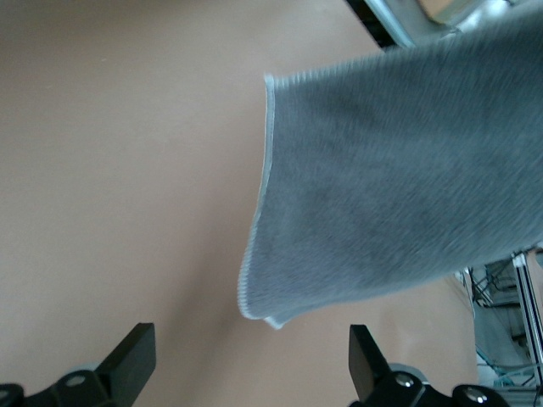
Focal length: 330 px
Q: 100 mm forward along the gripper axis — would that still leave it short of the towel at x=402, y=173? Answer yes or no.
A: no
Q: Vertical misalignment, gripper frame, to the towel: how much and which way? No need to be exact. Reply in plain English.
A: In the wrist camera image, the vertical offset of the towel from the gripper's pointing line is 80 mm up.
